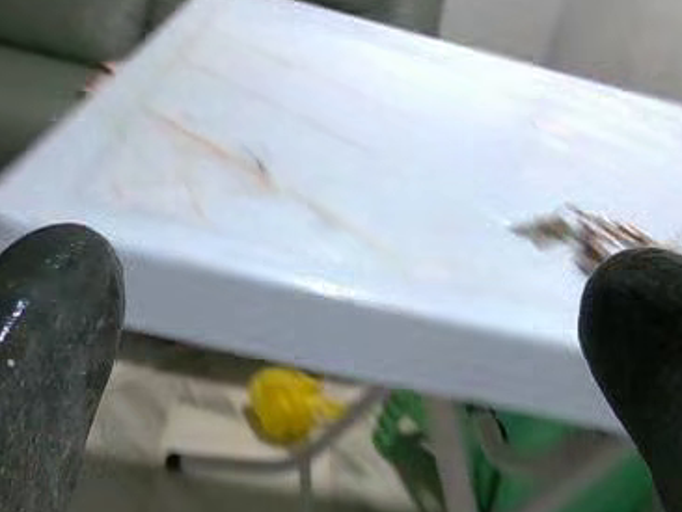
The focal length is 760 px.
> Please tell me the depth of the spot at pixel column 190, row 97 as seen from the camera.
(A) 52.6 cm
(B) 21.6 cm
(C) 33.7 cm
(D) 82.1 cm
(A)
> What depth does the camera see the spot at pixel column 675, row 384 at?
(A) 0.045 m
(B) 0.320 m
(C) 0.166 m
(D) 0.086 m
(D)
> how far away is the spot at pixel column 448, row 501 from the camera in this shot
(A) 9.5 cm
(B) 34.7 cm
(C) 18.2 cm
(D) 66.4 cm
(D)
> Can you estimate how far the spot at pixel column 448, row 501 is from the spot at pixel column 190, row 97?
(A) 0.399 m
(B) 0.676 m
(A)
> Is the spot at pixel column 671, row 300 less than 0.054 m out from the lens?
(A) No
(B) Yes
(A)
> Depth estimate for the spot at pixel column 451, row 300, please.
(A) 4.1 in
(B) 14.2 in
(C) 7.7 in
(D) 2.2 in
(B)
